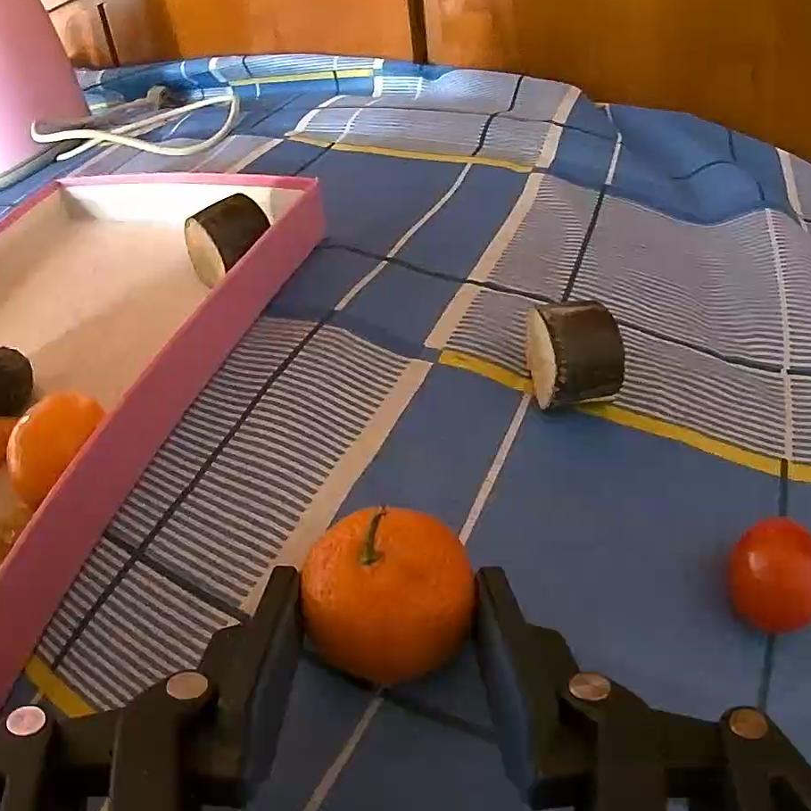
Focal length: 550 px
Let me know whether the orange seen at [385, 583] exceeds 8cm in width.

Nope.

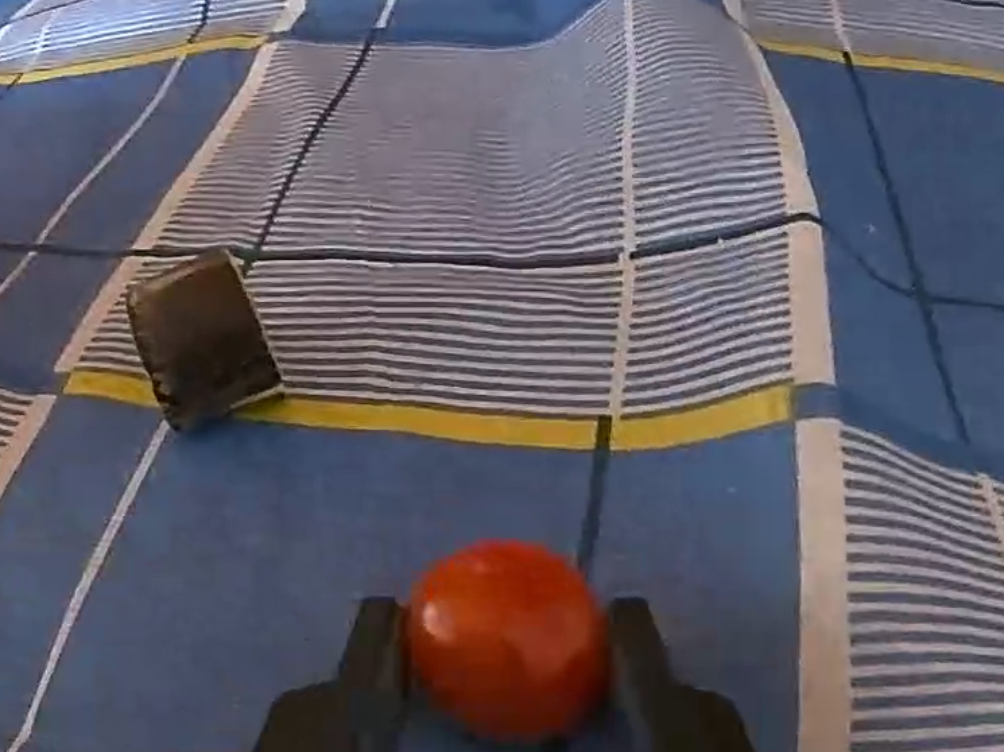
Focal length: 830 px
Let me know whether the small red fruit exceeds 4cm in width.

Nope.

